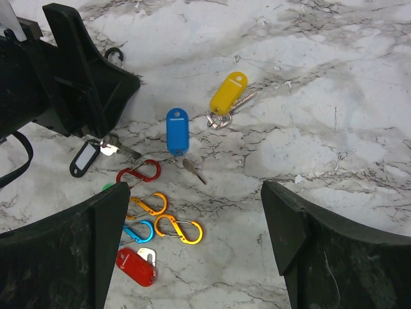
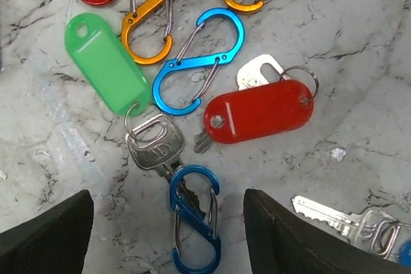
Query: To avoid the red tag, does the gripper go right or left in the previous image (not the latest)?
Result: right
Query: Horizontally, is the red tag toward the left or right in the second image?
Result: right
